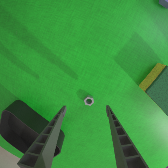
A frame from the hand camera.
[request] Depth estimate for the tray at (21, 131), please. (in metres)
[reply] 0.240 metres
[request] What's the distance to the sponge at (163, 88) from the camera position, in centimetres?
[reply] 13.9 centimetres
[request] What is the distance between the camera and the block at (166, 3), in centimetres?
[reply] 10.4 centimetres
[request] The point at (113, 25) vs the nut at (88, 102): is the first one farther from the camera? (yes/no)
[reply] no
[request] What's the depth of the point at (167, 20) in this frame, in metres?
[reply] 0.127 metres
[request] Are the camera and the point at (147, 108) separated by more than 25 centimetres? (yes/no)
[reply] no
